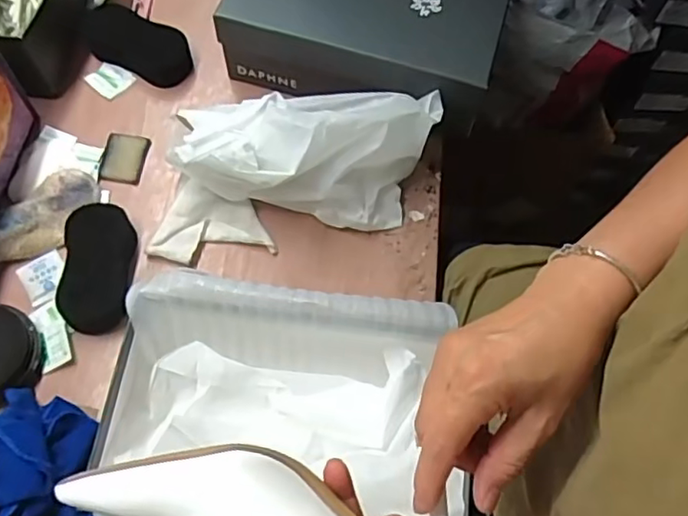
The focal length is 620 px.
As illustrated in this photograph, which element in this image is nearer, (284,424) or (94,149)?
(284,424)

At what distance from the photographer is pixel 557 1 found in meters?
0.908

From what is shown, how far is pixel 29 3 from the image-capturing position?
68.7cm

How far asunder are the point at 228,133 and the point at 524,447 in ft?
1.342

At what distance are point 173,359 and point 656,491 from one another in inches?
16.14

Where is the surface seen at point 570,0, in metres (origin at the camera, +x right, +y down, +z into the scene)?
(0.339, -0.387, 0.920)

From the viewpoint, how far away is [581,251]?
347 mm

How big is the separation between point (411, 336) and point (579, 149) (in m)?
0.857

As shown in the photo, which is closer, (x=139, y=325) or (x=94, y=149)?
(x=139, y=325)

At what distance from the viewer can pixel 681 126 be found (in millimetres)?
1196

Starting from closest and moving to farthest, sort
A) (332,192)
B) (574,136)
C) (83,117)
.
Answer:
1. (332,192)
2. (83,117)
3. (574,136)

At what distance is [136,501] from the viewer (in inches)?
12.61

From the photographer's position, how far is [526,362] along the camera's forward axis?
0.305 meters

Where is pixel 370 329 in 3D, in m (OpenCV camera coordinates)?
(0.024, 0.063, 0.545)

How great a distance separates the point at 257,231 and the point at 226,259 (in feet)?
0.145

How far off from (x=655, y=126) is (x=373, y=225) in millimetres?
811

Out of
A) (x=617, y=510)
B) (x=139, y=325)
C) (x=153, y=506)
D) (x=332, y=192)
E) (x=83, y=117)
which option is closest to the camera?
(x=617, y=510)

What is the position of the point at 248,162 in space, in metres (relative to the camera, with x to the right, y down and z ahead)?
(-0.091, -0.092, 0.590)

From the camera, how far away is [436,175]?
2.296ft

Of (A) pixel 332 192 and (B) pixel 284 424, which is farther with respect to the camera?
(A) pixel 332 192

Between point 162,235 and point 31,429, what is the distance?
0.710 ft

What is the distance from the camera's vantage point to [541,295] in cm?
33.9

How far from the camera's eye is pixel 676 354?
0.861 ft
